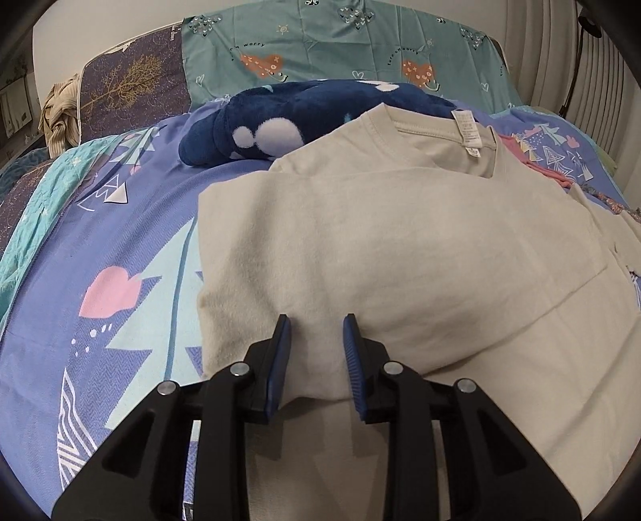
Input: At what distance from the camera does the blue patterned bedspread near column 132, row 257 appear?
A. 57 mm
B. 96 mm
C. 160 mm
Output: C
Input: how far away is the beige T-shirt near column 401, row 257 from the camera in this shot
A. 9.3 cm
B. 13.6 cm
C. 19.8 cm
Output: B
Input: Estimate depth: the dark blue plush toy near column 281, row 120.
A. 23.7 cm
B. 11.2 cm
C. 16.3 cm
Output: A
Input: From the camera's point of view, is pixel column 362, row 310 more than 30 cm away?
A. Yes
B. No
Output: B
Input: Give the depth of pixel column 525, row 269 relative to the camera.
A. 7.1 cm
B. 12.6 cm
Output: B
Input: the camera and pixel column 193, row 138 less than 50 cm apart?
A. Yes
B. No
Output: A
